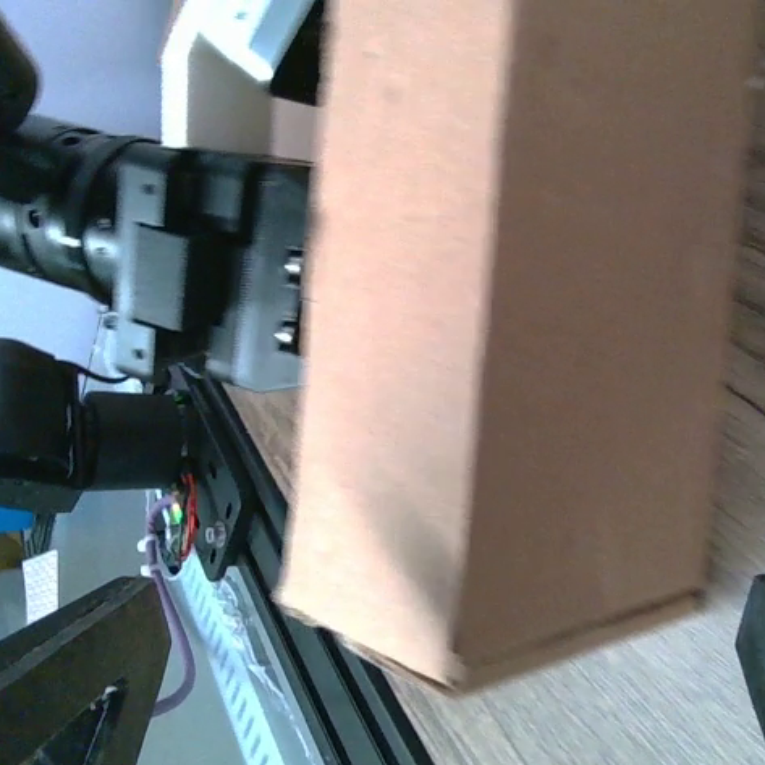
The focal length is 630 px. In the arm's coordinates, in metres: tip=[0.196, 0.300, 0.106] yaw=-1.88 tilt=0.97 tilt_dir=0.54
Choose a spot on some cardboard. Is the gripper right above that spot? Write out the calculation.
Cardboard: at (528, 201)
Where the gripper would land: (735, 561)
Gap right in the picture ~ 0.006 m, ignoring height (the point only appears left of the landing spot because of the viewpoint)
Gap up in the picture ~ 0.068 m
Picture right, in the arm's axes = (cos(yaw), sin(yaw)) = (cos(-1.88), sin(-1.88)) = (-0.304, -0.953)
Picture up, in the arm's axes = (-sin(yaw), cos(yaw)) = (0.953, -0.304)
Move = gap right * picture right + gap up * picture up = 0.006 * (-0.304, -0.953) + 0.068 * (0.953, -0.304) = (0.063, -0.026) m
Target = tip + move = (0.196, 0.300) + (0.063, -0.026) = (0.259, 0.274) m
Length of the move = sqrt(0.063**2 + (-0.026)**2) = 0.068 m
Lined up (within 0.02 m)? 0.068 >= 0.02, so no
